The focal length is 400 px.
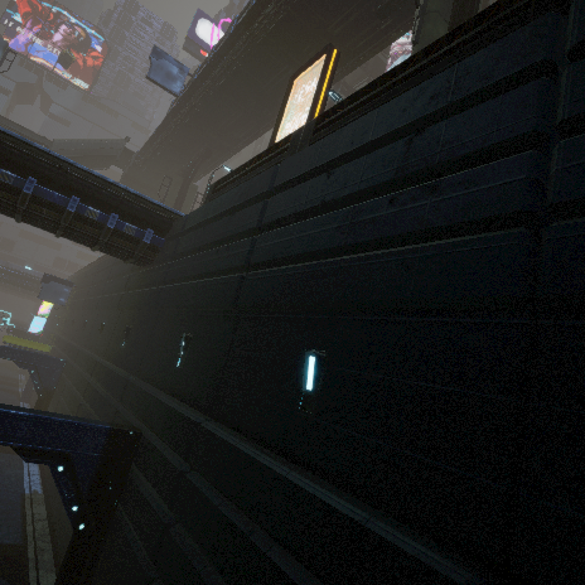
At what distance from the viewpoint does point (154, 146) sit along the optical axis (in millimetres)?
34810

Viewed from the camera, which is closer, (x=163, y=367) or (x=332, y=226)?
(x=332, y=226)

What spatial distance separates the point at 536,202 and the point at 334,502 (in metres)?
3.94

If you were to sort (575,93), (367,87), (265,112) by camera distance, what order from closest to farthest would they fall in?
(575,93), (367,87), (265,112)

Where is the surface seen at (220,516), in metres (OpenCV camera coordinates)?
(-1.13, 3.50, 6.40)

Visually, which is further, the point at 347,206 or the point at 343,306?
the point at 347,206

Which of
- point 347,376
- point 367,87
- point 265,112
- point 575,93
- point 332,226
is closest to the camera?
point 575,93

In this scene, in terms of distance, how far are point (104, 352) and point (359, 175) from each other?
16069 mm

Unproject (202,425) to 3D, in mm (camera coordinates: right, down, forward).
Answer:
(-1756, 2589, 7926)

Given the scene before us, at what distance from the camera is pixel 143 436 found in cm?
1024

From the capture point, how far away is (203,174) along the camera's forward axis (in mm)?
38605

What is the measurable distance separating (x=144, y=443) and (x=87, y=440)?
4.20ft

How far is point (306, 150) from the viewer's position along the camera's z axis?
27.7ft

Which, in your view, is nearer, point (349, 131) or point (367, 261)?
point (367, 261)

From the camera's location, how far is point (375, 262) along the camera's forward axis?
554 centimetres

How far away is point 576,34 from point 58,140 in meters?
40.8

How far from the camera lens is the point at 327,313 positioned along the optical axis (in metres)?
6.35

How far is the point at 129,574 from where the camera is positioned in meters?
8.21

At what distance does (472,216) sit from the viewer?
451 centimetres

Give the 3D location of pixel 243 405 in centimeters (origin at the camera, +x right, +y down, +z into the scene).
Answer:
(-88, 204, 737)

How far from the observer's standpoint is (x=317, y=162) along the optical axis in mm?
7915

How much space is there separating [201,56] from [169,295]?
5419 centimetres

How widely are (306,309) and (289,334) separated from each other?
610mm
